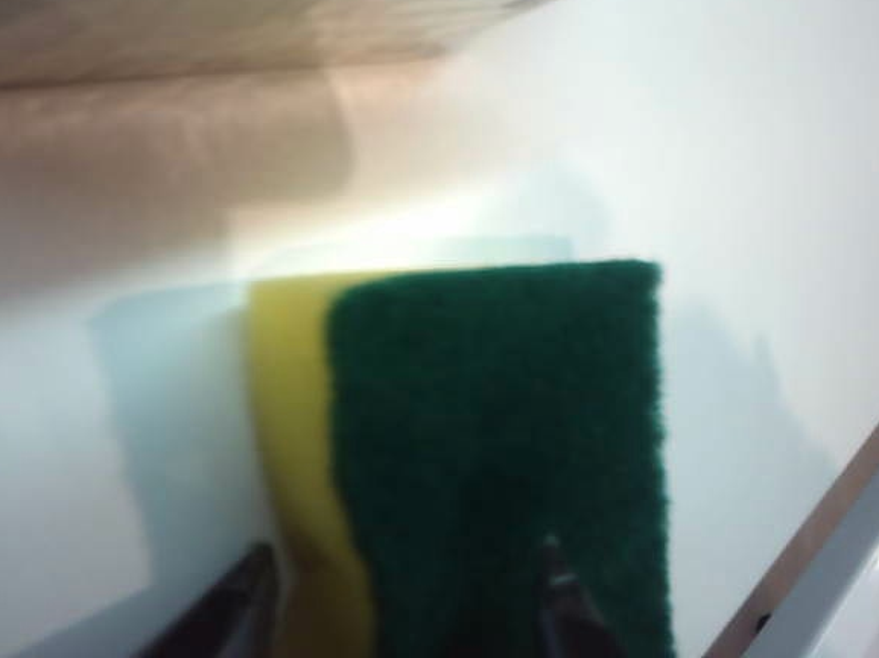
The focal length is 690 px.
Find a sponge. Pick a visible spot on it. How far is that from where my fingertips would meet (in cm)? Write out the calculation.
Where the fingertips would meet: at (403, 571), depth ~ 9.5 cm
Sponge: at (452, 418), depth ~ 9.2 cm
Ahead = object depth - fingertip depth = 9.2 - 9.5 = -0.3 cm
Right of the fingertips ~ 0.7 cm
Down from the fingertips ~ -2.1 cm
Distance = sqrt(ahead**2 + right**2 + down**2) = sqrt((-0.3)**2 + 0.7**2 + (-2.1)**2) = 2.2 cm
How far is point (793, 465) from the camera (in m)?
0.225
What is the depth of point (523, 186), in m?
0.143
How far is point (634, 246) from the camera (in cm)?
16.9
